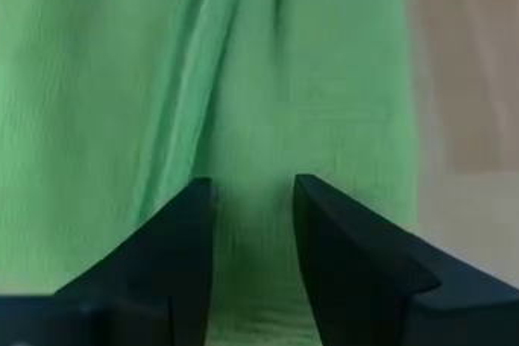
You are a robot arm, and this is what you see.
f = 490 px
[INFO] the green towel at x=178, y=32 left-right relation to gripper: Left
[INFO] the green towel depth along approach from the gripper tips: 4.3 cm
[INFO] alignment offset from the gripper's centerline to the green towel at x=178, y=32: Left: 1.8 cm, up: 2.9 cm
